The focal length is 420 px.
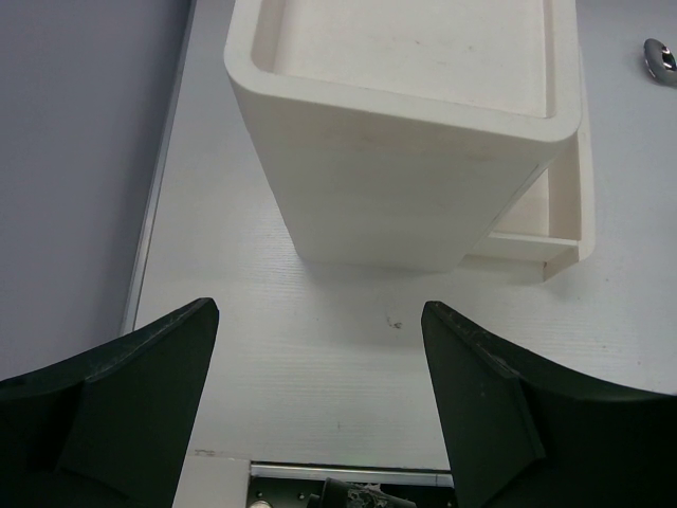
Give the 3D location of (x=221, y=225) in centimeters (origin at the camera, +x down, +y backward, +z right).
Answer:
(-4.0, -48.1, -13.2)

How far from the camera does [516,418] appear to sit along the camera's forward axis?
0.075 m

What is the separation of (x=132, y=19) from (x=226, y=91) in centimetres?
13.1

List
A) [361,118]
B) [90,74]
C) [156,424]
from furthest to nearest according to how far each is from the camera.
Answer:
[90,74] > [361,118] > [156,424]

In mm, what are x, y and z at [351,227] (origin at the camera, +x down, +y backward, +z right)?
(-29, -356, 15)

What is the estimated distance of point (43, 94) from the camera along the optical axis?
1.183 feet

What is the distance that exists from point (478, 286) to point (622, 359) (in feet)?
0.520

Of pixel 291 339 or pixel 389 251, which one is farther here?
pixel 291 339

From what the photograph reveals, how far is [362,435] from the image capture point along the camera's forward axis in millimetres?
404

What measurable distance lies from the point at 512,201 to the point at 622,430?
0.868ft

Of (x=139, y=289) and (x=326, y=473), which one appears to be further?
(x=139, y=289)

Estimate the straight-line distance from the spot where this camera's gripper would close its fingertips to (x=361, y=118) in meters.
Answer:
0.116

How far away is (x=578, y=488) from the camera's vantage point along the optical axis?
61mm

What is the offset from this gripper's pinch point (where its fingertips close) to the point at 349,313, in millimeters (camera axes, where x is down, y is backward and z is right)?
(40, -293, 21)

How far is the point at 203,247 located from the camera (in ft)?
1.554

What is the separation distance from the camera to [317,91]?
211 millimetres

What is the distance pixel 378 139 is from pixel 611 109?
1.436ft

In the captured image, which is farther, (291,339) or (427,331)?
(291,339)

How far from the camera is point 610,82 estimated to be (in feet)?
1.702

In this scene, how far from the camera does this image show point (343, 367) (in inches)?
16.74

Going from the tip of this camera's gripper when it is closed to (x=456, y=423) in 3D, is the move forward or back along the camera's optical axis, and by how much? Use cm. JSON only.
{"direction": "back", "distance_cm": 3.8}

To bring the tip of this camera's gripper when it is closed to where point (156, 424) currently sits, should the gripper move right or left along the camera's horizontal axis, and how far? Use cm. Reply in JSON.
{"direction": "left", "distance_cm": 3.8}

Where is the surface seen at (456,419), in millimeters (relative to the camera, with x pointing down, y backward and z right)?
(43, -111, 33)

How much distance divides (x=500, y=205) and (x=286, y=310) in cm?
24.8

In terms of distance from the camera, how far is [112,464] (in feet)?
0.263

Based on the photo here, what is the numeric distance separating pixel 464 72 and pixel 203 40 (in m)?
0.458

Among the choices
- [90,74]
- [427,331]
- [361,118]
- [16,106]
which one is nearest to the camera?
[427,331]
